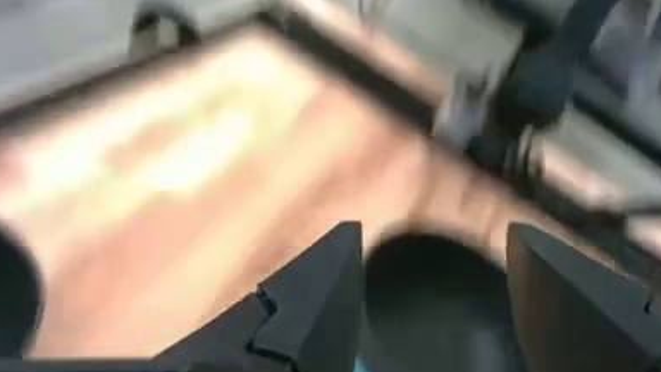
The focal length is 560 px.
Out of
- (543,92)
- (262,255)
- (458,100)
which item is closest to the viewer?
(262,255)

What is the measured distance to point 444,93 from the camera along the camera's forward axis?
83.2 cm

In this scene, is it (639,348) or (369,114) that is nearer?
(639,348)

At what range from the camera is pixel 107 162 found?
513 millimetres

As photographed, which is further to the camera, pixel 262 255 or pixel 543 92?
pixel 543 92

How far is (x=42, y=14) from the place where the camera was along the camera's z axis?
2021 mm

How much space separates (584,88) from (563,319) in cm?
97.2

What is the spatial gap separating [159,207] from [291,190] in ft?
0.436

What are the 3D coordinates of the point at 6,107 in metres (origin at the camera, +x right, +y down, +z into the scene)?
(-0.275, -0.068, 0.499)

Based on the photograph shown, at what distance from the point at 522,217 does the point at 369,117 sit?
0.773 ft

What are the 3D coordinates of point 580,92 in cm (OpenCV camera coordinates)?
(43.6, -16.2, 92.3)

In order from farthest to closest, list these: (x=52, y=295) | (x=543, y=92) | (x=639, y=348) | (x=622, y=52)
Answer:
1. (x=622, y=52)
2. (x=543, y=92)
3. (x=52, y=295)
4. (x=639, y=348)

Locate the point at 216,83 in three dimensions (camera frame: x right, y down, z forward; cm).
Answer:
(-13.0, -11.8, 65.0)

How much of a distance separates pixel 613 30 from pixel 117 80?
1058mm

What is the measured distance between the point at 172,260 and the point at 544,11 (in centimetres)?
74.4

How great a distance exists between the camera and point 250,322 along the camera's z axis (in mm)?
68

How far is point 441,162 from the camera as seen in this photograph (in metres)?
0.713

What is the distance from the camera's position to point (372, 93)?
760 mm

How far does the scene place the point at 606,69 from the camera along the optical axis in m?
0.973

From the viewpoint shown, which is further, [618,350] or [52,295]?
[52,295]

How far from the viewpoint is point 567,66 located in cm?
62.5

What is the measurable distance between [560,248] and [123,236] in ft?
1.416

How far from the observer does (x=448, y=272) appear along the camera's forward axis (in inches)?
15.23
